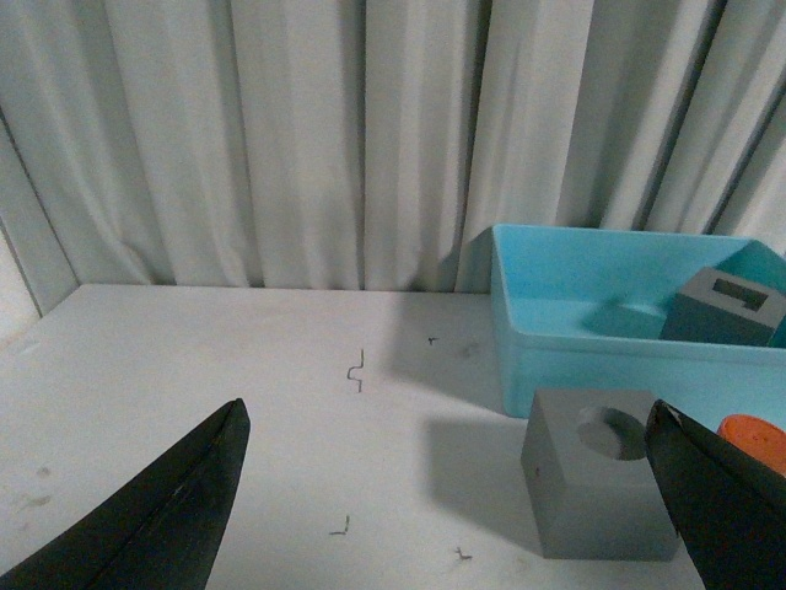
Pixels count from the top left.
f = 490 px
Q: how much do we shift the wrist sideways to center the fingers on the recessed cube located at column 596, row 525
A) right 126 mm B) left 126 mm
A: A) right 126 mm
Q: What depth does the camera see the recessed cube located at column 596, row 525 at?
A) 323 mm B) 694 mm
A: A) 323 mm
